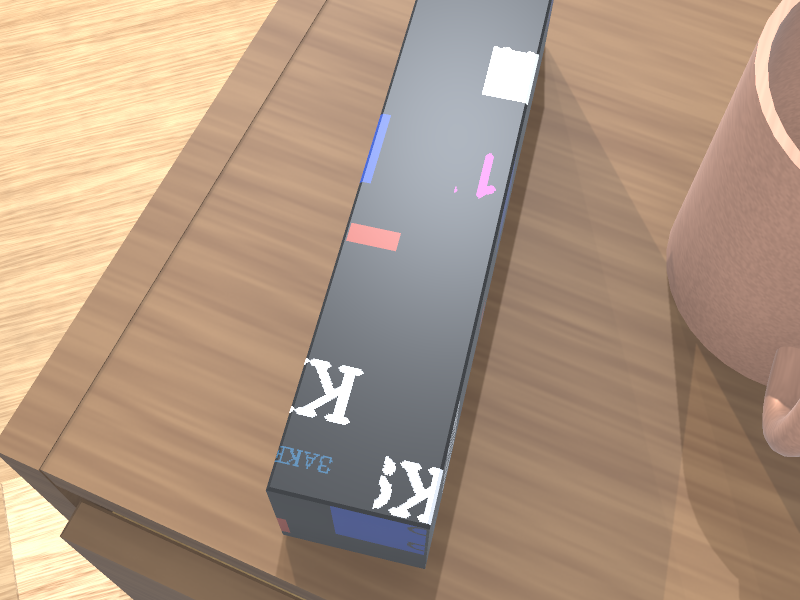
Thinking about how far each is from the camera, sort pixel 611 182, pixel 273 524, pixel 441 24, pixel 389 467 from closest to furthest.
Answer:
pixel 389 467
pixel 273 524
pixel 441 24
pixel 611 182

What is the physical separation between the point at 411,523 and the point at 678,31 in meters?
0.207

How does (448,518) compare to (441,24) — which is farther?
(441,24)

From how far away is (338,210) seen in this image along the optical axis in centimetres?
32.8

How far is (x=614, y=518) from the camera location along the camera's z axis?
28.5 cm

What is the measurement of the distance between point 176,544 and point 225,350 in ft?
0.185

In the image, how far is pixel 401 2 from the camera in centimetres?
36.5

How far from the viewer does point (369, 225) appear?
27.5 centimetres

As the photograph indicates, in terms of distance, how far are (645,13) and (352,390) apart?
7.42 inches

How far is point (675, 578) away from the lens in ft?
0.911

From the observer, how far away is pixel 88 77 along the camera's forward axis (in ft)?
7.052

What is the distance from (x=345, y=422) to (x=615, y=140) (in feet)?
0.477

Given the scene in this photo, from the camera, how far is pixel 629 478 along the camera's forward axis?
29.0 centimetres

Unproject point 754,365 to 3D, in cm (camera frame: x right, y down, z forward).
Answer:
(9.9, 1.8, 29.6)

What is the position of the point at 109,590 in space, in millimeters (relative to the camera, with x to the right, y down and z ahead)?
(-236, 236, 859)

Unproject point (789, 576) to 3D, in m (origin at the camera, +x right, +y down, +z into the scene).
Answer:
(0.103, 0.073, 0.278)

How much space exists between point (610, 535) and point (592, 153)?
12.3 cm

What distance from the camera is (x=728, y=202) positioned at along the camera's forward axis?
0.864ft

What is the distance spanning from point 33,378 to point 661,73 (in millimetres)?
1686

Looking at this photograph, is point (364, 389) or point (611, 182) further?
point (611, 182)

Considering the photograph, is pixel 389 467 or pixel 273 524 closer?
pixel 389 467

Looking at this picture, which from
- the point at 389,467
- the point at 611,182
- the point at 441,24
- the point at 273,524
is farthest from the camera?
the point at 611,182

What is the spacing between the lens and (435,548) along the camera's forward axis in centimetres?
28.1
